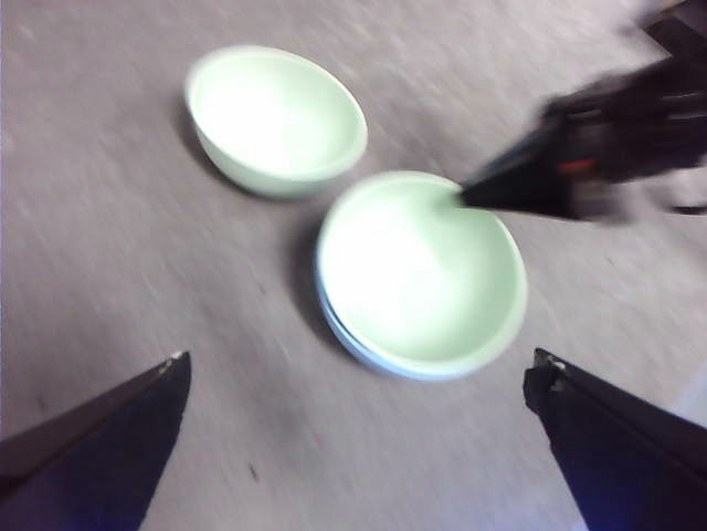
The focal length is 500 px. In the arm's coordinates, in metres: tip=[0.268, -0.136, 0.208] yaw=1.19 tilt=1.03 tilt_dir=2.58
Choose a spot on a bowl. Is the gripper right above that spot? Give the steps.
Bowl: pixel (278, 124)
Where the gripper would land: (265, 520)
Error right in the image ≈ -0.026 m, after correcting for the viewing angle (in raw pixels, the point is right of the landing spot)
Error up in the image ≈ 0.321 m
Image right, in the arm's axes = (cos(yaw), sin(yaw)) = (cos(1.19), sin(1.19)) = (0.372, 0.928)
Image up, in the arm's axes = (-sin(yaw), cos(yaw)) = (-0.928, 0.372)
Move = error right × image right + error up × image up = -0.026 × (0.372, 0.928) + 0.321 × (-0.928, 0.372) = (-0.308, 0.095) m
New position = tip + move = (0.268, -0.136) + (-0.308, 0.095) = (-0.040, -0.041) m
Length of the move = √((-0.308)² + 0.095²) = 0.322 m
Lined up (within 0.02 m)? 0.322 ≥ 0.02, so no
